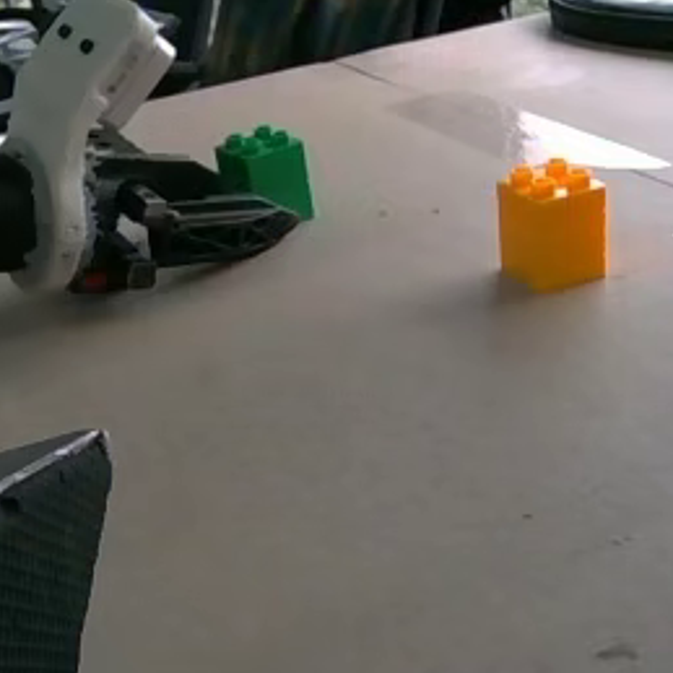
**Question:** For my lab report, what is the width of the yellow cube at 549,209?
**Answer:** 40 millimetres

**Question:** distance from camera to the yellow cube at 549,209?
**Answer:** 383 millimetres, roughly.

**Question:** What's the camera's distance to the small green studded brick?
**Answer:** Around 461 millimetres.

